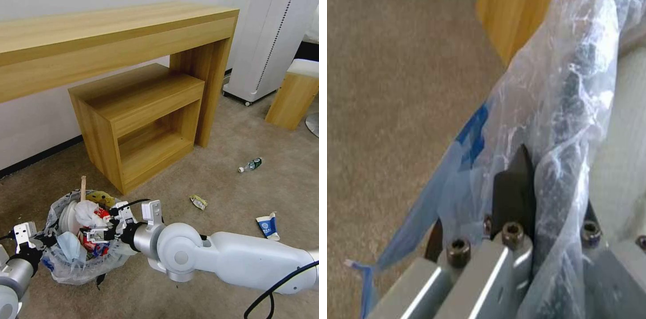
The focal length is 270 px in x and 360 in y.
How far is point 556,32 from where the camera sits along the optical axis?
0.131 meters

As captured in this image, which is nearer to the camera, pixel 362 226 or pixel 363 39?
pixel 362 226

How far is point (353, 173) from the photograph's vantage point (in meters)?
0.465

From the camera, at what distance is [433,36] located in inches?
26.94

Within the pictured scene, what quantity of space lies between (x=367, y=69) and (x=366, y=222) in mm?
268

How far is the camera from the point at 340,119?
0.509m

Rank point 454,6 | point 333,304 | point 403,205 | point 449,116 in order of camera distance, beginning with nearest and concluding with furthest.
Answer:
1. point 333,304
2. point 403,205
3. point 449,116
4. point 454,6

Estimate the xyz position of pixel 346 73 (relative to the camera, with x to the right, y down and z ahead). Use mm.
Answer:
(-280, -129, 562)

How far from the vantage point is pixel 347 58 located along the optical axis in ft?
1.910

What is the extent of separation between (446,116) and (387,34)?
0.725ft

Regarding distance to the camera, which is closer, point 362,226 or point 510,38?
point 362,226

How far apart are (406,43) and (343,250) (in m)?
0.387

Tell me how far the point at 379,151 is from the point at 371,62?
7.01 inches

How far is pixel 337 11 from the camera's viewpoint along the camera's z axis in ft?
2.100

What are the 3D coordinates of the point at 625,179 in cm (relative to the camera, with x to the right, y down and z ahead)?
(7.6, 0.8, 14.1)

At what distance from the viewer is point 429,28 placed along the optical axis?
695 mm

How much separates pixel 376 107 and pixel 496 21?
0.349 metres

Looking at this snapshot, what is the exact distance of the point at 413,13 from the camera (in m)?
0.707

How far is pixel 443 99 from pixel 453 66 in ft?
0.295

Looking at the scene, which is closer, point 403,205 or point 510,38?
point 403,205

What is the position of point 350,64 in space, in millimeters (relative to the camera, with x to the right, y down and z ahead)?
(-278, -145, 576)

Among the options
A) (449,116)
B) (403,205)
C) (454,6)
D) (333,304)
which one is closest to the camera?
(333,304)

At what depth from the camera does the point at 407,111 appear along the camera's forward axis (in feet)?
1.813
